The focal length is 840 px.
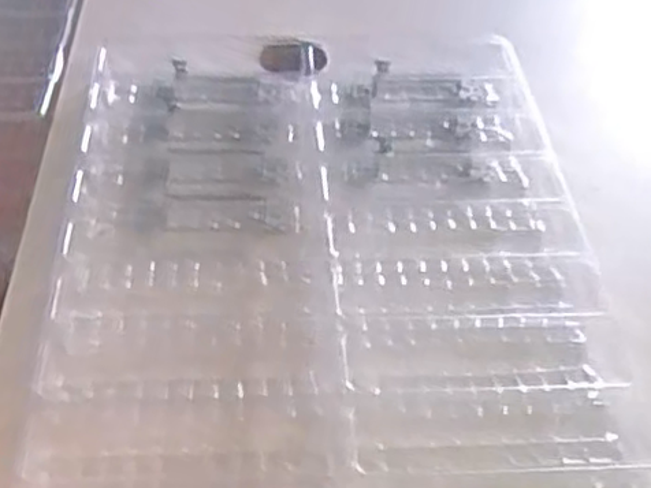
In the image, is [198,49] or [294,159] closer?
[294,159]

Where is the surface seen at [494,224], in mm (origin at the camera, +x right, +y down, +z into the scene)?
(116, -12, 590)

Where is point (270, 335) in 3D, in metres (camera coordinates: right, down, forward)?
(-0.035, 0.057, 0.512)

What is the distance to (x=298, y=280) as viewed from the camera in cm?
54.8

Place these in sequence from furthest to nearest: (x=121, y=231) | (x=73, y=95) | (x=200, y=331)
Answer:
(x=73, y=95)
(x=121, y=231)
(x=200, y=331)

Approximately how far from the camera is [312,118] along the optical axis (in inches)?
26.62

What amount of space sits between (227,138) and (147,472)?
29.5cm

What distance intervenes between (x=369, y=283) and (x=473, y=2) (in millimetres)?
634

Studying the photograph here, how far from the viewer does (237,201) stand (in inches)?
23.67

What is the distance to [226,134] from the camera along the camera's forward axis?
2.148ft

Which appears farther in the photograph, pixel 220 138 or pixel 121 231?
pixel 220 138

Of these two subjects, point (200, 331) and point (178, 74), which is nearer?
point (200, 331)

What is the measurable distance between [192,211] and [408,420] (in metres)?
0.221

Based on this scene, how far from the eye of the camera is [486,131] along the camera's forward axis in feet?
2.212

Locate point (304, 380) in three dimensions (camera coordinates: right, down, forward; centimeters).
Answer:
(-1.3, 8.1, 48.9)

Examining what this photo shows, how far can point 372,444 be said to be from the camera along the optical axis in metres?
0.461

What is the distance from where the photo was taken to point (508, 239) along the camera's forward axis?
22.53 inches

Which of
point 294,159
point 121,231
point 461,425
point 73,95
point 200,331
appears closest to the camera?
point 461,425

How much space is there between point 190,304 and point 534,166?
0.271m

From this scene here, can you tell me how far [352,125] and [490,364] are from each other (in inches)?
9.61

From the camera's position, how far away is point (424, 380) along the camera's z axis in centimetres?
49.4

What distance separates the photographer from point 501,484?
0.446 meters

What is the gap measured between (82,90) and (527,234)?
1.241ft
